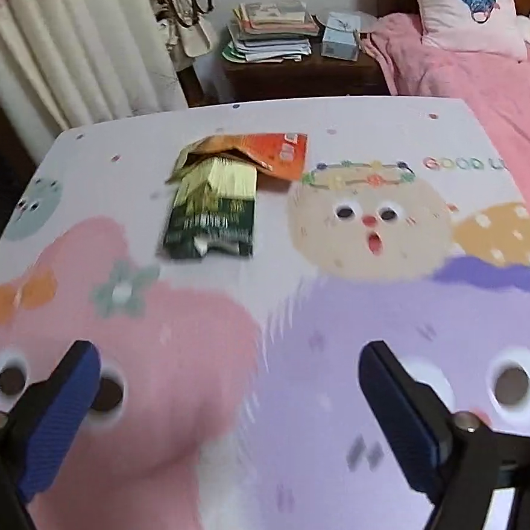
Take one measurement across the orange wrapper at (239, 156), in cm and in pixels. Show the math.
Physical span ≈ 13.9 cm
Opposite edges: (178, 156), (305, 157)
Span in pixels = √((305 − 178)² + (157 − 156)²) = 127 px
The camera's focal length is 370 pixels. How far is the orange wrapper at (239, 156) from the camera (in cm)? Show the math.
Depth = focal length × physical span ÷ span in pixels = 370 × 13.9 ÷ 127 = 40.5 cm
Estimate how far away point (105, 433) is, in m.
0.265
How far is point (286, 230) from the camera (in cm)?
35.9
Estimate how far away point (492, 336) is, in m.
0.248
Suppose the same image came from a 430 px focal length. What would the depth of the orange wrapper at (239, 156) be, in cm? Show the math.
Depth = focal length × physical span ÷ span in pixels = 430 × 13.9 ÷ 127 = 47.1 cm
